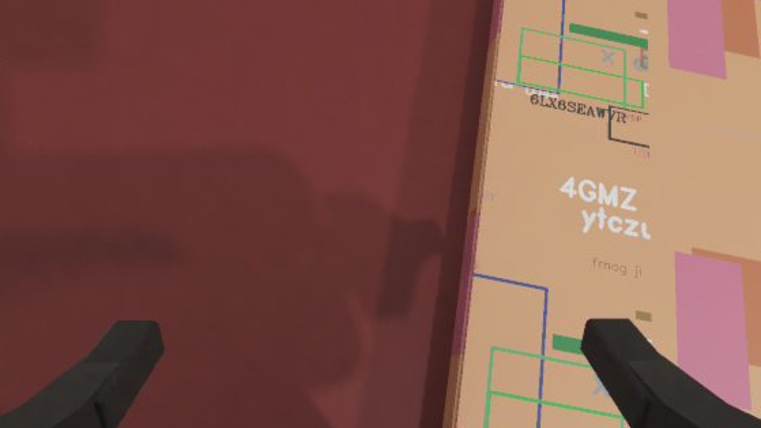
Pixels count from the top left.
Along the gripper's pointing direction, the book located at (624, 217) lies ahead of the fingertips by 5.9 cm.
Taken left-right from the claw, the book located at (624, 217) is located 8.4 cm to the right.
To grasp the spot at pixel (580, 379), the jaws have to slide right.
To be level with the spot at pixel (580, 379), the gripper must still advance 2.3 cm.
